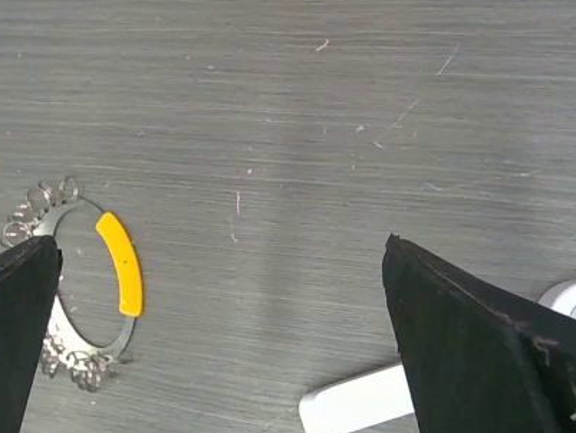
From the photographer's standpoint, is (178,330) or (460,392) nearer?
(460,392)

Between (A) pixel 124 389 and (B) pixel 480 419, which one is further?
(A) pixel 124 389

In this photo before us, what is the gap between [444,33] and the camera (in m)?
0.421

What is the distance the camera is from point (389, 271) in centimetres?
14.8

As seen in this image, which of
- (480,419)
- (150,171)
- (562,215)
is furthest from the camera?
(150,171)

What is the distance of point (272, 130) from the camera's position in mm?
422

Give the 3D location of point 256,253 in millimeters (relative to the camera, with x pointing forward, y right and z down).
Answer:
(408, -23, 26)

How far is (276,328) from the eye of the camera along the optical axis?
1.306 ft

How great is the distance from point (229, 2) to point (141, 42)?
0.257 ft

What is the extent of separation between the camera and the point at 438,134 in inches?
16.13

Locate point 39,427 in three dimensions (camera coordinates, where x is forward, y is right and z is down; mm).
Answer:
(402, -181, 155)

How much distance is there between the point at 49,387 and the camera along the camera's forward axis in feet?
1.332

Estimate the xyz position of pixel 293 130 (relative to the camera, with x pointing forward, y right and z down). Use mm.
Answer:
(420, 4, -64)

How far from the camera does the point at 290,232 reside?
0.408m

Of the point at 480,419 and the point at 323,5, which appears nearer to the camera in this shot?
the point at 480,419

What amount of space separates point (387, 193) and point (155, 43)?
0.218 m

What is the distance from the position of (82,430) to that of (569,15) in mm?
458

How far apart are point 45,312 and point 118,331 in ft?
0.933

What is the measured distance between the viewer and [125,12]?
1.478ft

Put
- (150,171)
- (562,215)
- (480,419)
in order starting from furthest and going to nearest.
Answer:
1. (150,171)
2. (562,215)
3. (480,419)

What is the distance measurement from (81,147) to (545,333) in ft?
1.341

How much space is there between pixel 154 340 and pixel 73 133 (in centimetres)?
17.7

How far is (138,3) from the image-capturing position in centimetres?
45.1
